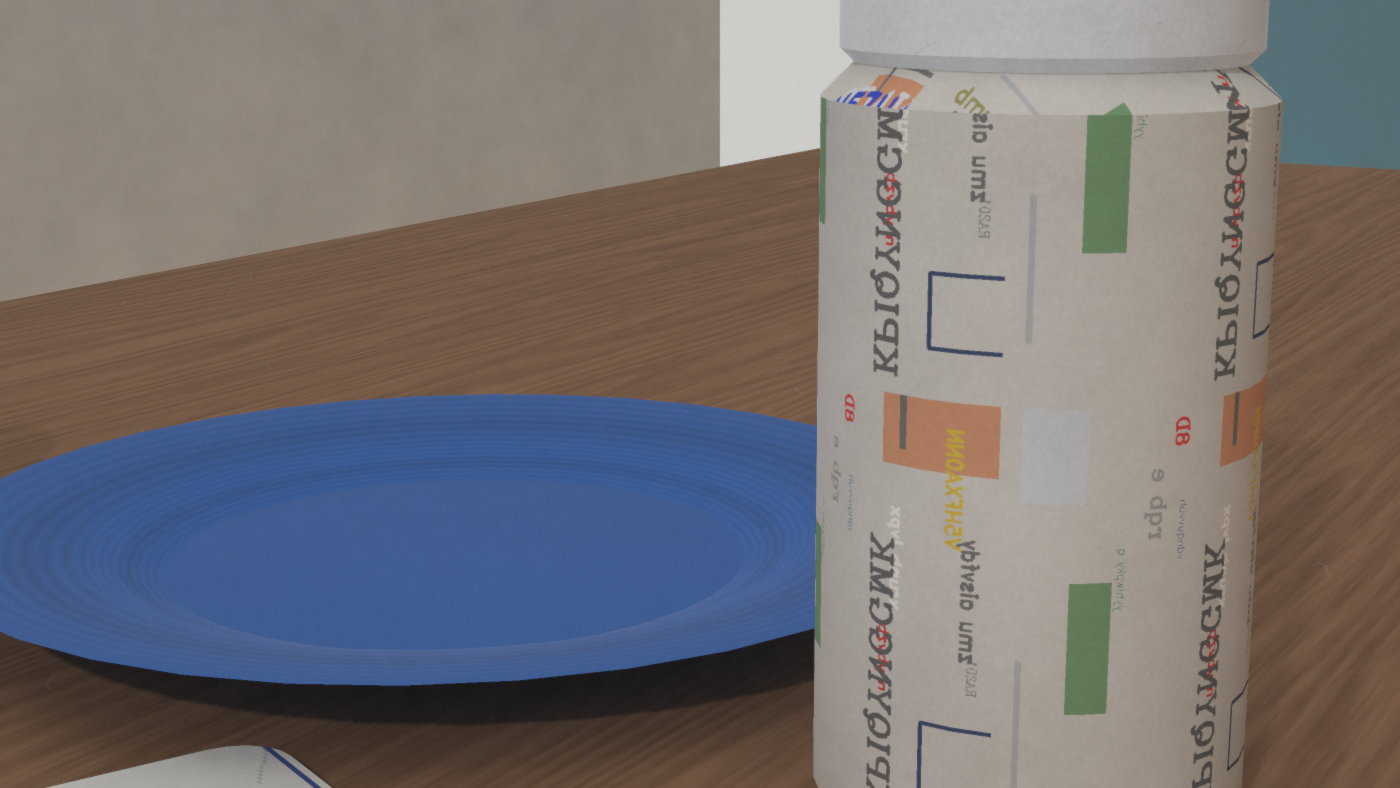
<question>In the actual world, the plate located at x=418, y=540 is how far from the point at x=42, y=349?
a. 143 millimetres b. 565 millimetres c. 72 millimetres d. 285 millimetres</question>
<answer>d</answer>
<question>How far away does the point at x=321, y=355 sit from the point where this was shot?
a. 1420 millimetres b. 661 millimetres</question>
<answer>b</answer>
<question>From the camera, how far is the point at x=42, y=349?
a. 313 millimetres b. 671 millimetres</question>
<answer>b</answer>
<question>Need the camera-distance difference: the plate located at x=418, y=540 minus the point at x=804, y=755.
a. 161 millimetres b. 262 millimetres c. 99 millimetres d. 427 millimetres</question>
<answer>c</answer>
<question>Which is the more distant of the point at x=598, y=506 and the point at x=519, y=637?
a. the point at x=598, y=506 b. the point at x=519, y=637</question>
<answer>a</answer>
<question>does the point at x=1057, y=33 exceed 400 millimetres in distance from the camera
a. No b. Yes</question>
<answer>a</answer>
